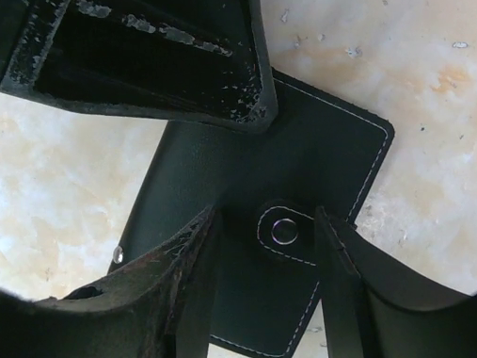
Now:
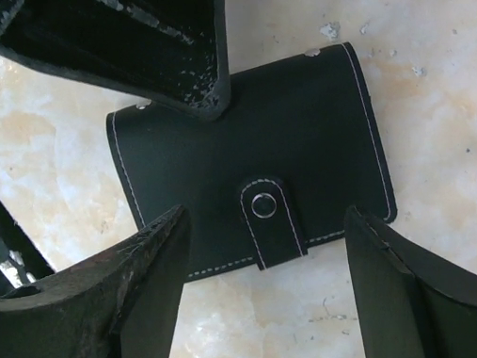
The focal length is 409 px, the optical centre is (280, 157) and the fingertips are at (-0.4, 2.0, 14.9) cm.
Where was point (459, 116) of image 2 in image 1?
[406, 93]
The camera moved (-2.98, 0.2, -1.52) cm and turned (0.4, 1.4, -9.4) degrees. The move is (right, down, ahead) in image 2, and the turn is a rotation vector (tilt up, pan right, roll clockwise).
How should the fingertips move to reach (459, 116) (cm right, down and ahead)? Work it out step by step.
Same point in image 1: (406, 93)
Lens distortion: small
With the camera's turn undone = (406, 93) rotated by (-0.4, -1.4, 9.4) degrees = (403, 117)
Disparity in x = 403 - 459 = -56 px
Pixels from centre = 403 - 280 = 123 px
Depth = (focal length · move right - pixels from centre · move ahead) / disparity = (409 · (-2.98) - 123 · (-1.52)) / (-56) = (-1218.82 - (-186.96)) / (-56) = -1031.86 / (-56) = 18.4 cm
Right of the camera = (x - centre x) · depth / focal length = (459 - 280) · 18.4 / 409 = 8.1 cm
Down from the camera = (y - centre y) · depth / focal length = (116 - 157) · 18.4 / 409 = -1.8 cm
From the fingertips = (right, down, depth) - fingertips = (8.1, -1.8, 18.4) - (-0.4, 2.0, 14.9) = (8.5, -3.8, 3.5) cm
Between the fingers? no
